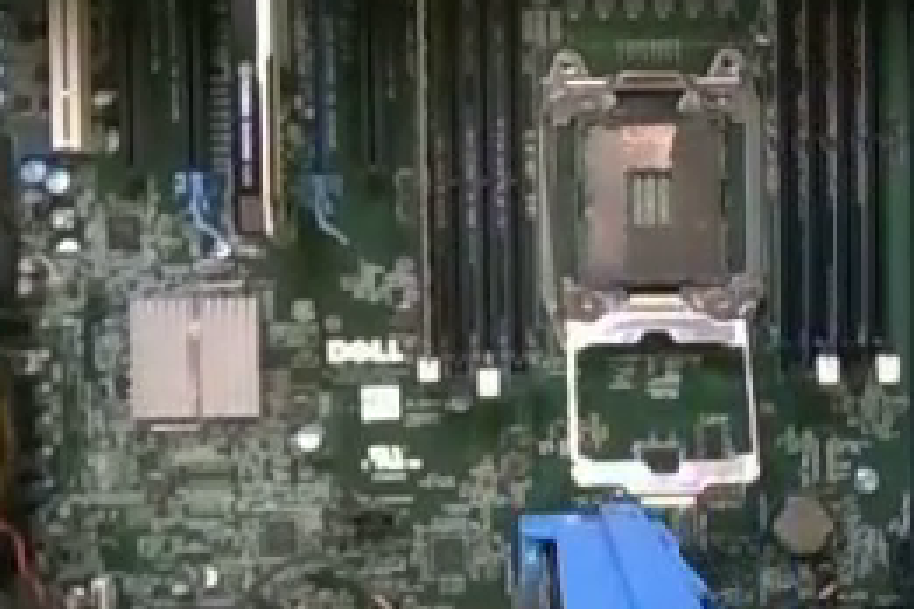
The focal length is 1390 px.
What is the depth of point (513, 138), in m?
0.49
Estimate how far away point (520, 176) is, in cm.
48.8
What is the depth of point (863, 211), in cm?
49.0
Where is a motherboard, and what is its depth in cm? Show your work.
Location: (446, 120)
Endpoints: (7, 183), (910, 162)
Size in the image = √((910 − 7)² + (183 − 162)²) = 903 px
True size ≈ 31.8 cm
Depth = focal length × true size / size in the image = 1390 × 31.8 / 903 = 49.0 cm
